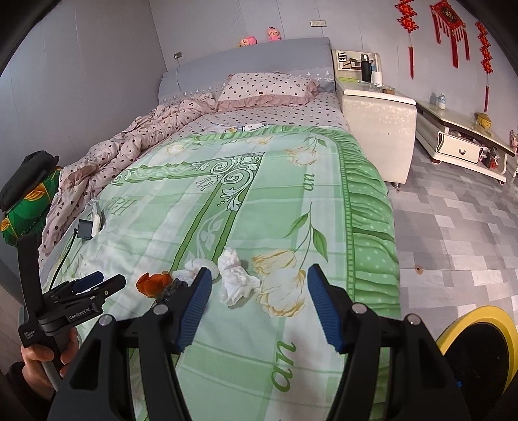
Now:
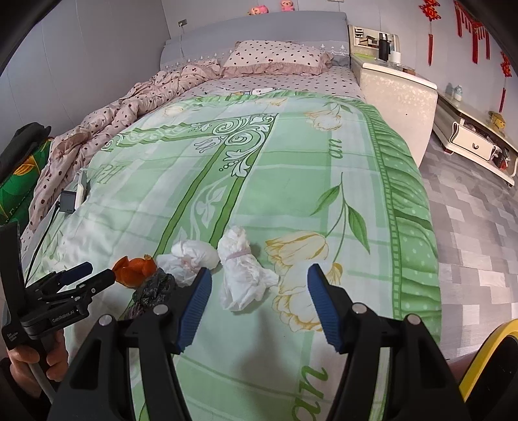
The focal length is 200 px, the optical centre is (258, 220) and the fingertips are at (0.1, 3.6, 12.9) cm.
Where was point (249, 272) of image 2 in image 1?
[239, 278]
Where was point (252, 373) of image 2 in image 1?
[241, 349]
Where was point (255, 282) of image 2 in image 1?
[243, 284]
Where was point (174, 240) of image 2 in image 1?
[185, 260]
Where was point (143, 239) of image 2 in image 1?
[160, 261]
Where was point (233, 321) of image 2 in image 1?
[228, 312]
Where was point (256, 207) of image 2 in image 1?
[245, 234]
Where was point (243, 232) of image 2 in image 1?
[234, 251]
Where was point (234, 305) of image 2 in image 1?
[229, 300]
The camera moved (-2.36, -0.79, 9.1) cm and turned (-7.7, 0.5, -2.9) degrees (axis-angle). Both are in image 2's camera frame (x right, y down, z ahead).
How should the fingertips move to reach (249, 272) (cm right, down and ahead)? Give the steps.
Match in image 1: (239, 278)
Lens distortion: small
Corrected for the turn = (239, 278) rotated by (7.7, -0.5, 2.9) degrees = (236, 249)
Disparity in y = 249 - 272 = -23 px
Pixels from centre = 249 - 220 = 29 px
Depth = (focal length * move down - pixels from centre * move ahead) / disparity = (200 * (-0.79) - 29 * 9.1) / (-23) = (-158 - 263.9) / (-23) = -421.9 / (-23) = 18.3 cm
Right of the camera = (x - centre x) * depth / focal length = (249 - 258) * 18.3 / 200 = -0.8 cm
Down from the camera = (y - centre y) * depth / focal length = (272 - 220) * 18.3 / 200 = 4.8 cm
From the fingertips = (right, down, depth) - fingertips = (-0.8, 4.8, 18.3) - (0.1, 3.6, 12.9) = (-0.9, 1.2, 5.4) cm
Would closing now pinch that exact spot? no
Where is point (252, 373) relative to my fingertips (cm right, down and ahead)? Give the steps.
Match in image 1: (241, 349)
Lens distortion: too large to triangulate
Estimated depth ≈ 13.9 cm
Right of the camera ≈ -0.6 cm
Down from the camera ≈ 13.6 cm
From the fingertips = (right, down, depth) - fingertips = (-0.6, 13.6, 13.9) - (0.1, 3.6, 12.9) = (-0.7, 10.0, 1.0) cm
Would closing now pinch that exact spot? no
